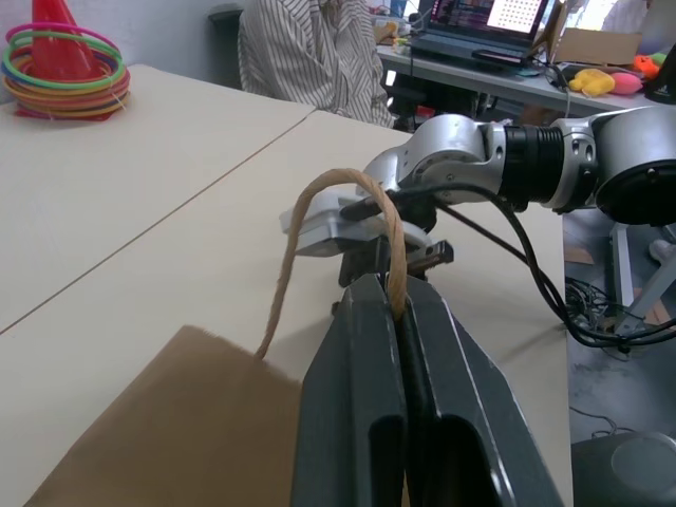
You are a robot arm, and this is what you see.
viewer distance to the spot at pixel (659,157)	10.0 in
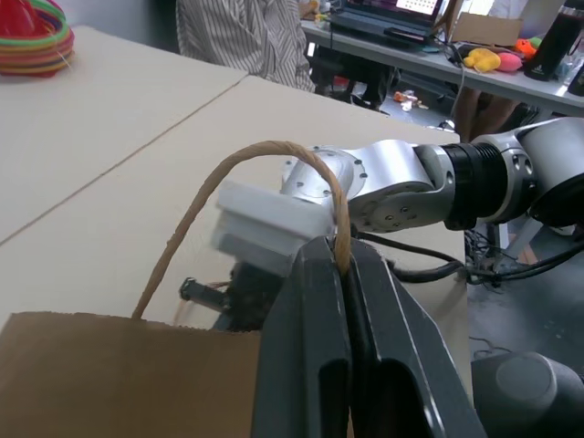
viewer distance to the spot at pixel (292,205)	6.0 in
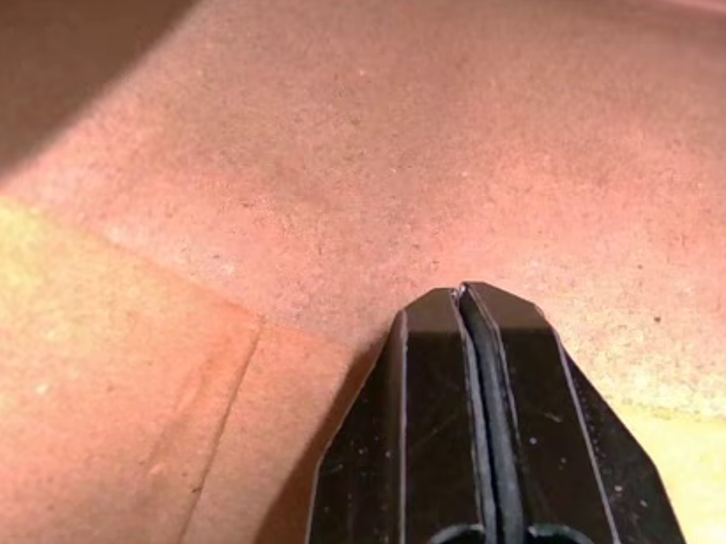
viewer distance to the spot at pixel (364,161)	4.6 in
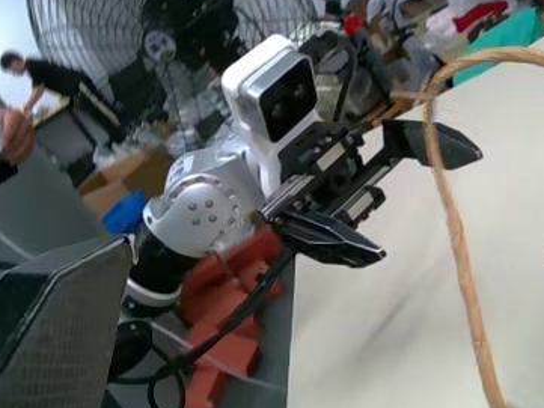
viewer distance to the spot at pixel (276,118)	13.1 in
